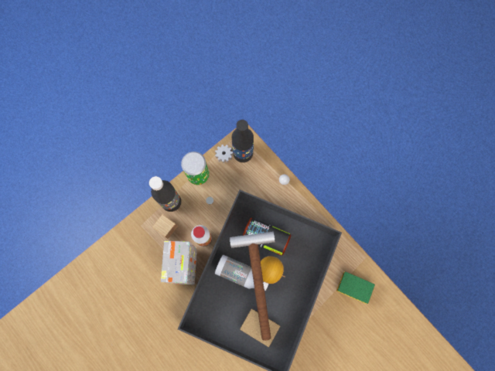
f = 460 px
Depth of the can seen at <265, 227> from the viewer? 1.26 m
Camera distance of the hammer seen at <257, 274>? 1.17 m
For this image, is the bottle seen at <165, 194> less than 2.9 m away from the camera? Yes
What's the range from the camera to the spot at <201, 64>? 2.46 m
Distance of the spot at <83, 14> from the lens? 2.53 m
